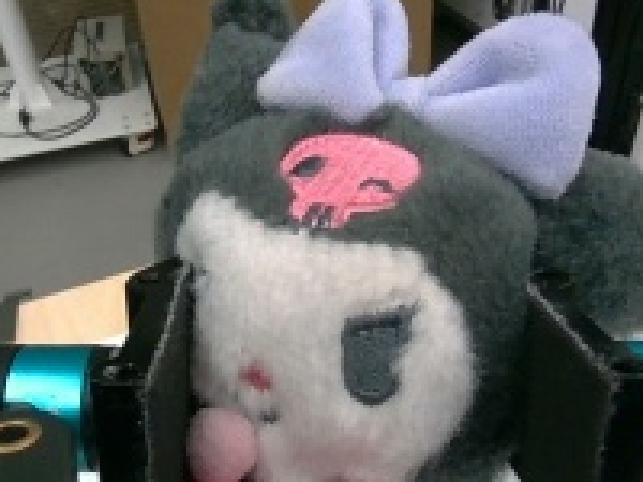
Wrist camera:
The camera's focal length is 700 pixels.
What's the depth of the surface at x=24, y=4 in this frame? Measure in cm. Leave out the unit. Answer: 209.0
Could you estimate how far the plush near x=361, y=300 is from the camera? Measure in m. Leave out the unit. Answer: 0.069
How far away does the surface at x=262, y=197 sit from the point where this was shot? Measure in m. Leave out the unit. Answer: 0.076
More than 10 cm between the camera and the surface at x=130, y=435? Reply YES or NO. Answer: NO
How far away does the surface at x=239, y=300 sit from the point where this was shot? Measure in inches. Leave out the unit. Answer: 2.8
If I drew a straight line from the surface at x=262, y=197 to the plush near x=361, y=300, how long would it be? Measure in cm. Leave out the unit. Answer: 1.6
